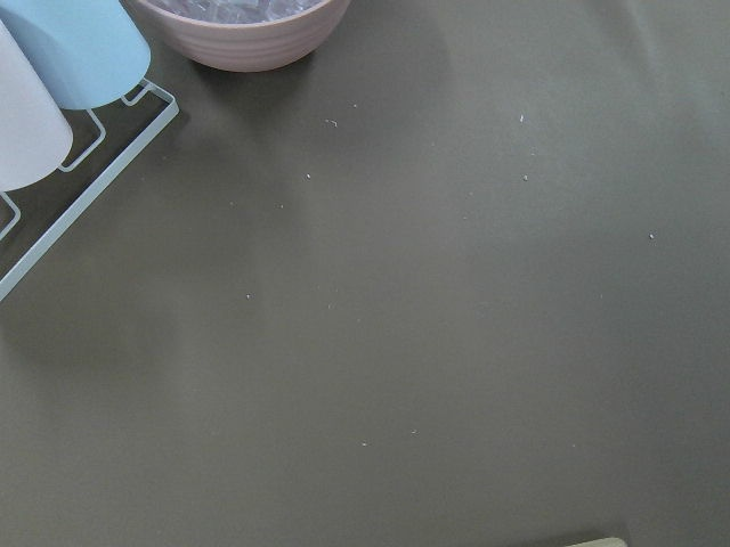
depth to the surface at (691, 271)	43.1 centimeters
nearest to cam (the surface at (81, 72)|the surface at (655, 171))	The surface at (81, 72)
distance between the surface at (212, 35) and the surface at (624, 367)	38.1 centimeters
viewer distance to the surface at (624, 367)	39.8 centimeters
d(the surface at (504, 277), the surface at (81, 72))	31.9 centimeters
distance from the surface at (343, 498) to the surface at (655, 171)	37.3 centimeters
